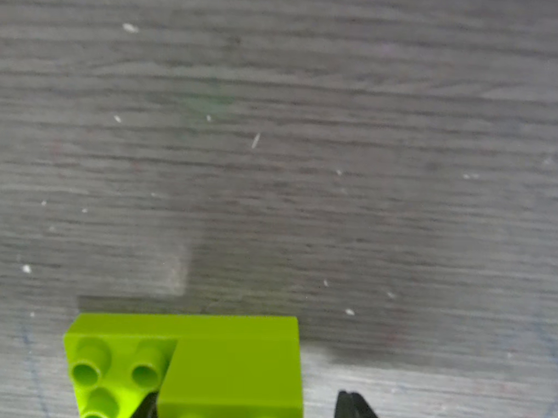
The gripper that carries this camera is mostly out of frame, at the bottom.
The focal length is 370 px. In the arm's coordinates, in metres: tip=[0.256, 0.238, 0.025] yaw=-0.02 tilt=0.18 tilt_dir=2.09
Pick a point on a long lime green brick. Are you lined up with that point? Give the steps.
Long lime green brick: pixel (219, 365)
Going straight down, the gripper lands at: (268, 409)
Offset right in the picture: about -0.011 m
Offset up in the picture: about 0.017 m
Picture right, in the arm's axes = (cos(yaw), sin(yaw)) = (cos(-0.02), sin(-0.02)) = (1.000, -0.020)
Picture up, in the arm's axes = (-sin(yaw), cos(yaw)) = (0.020, 1.000)
Move = offset right * picture right + offset up * picture up = -0.011 * (1.000, -0.020) + 0.017 * (0.020, 1.000) = (-0.011, 0.017) m
New position = tip + move = (0.256, 0.238) + (-0.011, 0.017) = (0.245, 0.255) m
Length of the move = sqrt((-0.011)^2 + 0.017^2) = 0.02025 m
Lined up (within 0.02 m)? 0.02025 >= 0.02, so no
